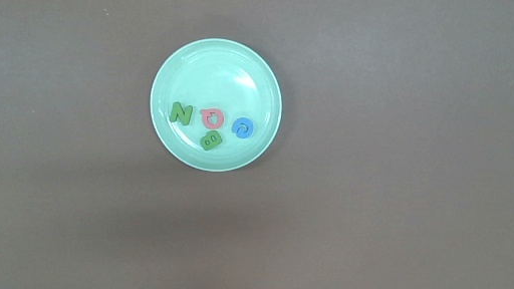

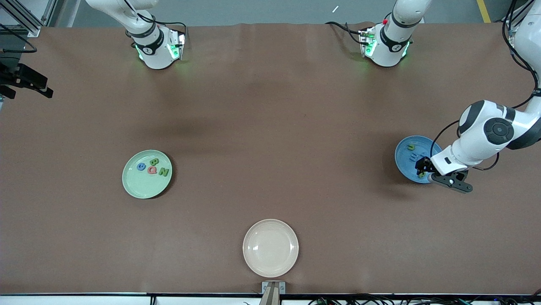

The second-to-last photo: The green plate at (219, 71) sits twenty-three inches from the camera.
